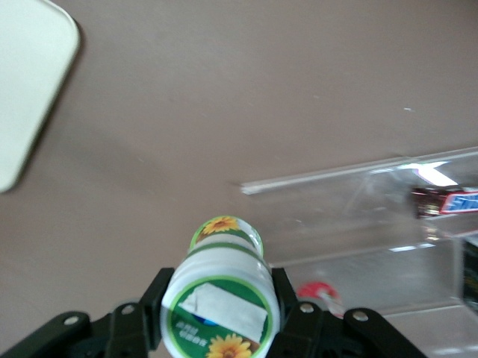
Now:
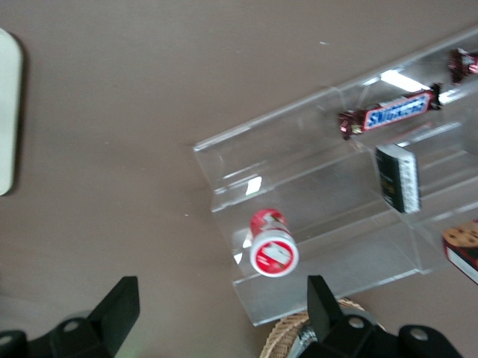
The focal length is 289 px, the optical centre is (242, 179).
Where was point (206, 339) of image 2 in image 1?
out of view
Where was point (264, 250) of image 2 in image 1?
hidden
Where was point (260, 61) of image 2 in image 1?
[340, 111]
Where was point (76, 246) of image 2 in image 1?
[66, 272]
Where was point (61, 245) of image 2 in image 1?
[48, 268]
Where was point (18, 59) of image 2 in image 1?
[73, 47]
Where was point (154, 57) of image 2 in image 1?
[225, 79]
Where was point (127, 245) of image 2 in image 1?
[127, 285]
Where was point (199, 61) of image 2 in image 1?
[273, 96]
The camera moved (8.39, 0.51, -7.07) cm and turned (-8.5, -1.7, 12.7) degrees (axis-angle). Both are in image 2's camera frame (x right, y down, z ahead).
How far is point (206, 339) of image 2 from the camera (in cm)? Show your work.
In image 1: out of view, so can't triangulate
Estimated depth ≈ 58.7 cm
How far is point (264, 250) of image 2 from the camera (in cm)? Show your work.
In image 1: hidden, so can't triangulate
Estimated depth ≈ 32.6 cm
